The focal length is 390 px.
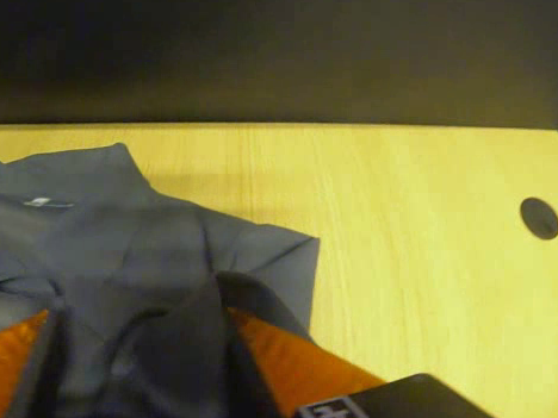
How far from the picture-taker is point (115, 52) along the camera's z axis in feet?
0.826

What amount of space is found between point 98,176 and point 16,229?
8.8cm

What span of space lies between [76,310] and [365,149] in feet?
0.965

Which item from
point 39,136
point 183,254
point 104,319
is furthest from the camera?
point 39,136

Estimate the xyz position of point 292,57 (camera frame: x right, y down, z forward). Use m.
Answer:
(0.018, -0.130, 0.280)

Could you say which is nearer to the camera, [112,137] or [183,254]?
[183,254]

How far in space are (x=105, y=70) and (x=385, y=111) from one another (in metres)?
0.268

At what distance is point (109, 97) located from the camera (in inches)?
12.10

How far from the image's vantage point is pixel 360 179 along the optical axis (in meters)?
0.340

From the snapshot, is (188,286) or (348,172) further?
(348,172)

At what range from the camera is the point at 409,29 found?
25.6 centimetres

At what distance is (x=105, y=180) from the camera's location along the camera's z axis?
293 mm

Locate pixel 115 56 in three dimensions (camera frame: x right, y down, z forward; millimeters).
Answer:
(-122, -137, 256)

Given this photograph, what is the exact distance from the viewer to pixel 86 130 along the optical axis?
0.344 m

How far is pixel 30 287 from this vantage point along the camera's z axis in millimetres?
223

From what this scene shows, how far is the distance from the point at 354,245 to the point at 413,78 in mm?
170

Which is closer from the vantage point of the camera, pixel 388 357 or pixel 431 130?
pixel 388 357

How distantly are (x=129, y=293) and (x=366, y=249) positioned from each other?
0.579 ft

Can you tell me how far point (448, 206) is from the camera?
327mm

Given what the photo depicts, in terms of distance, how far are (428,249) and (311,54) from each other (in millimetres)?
196

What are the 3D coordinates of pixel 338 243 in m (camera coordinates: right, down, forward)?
(0.047, 0.030, 0.294)

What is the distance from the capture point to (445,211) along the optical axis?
32.4 centimetres

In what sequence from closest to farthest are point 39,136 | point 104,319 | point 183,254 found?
point 104,319 → point 183,254 → point 39,136
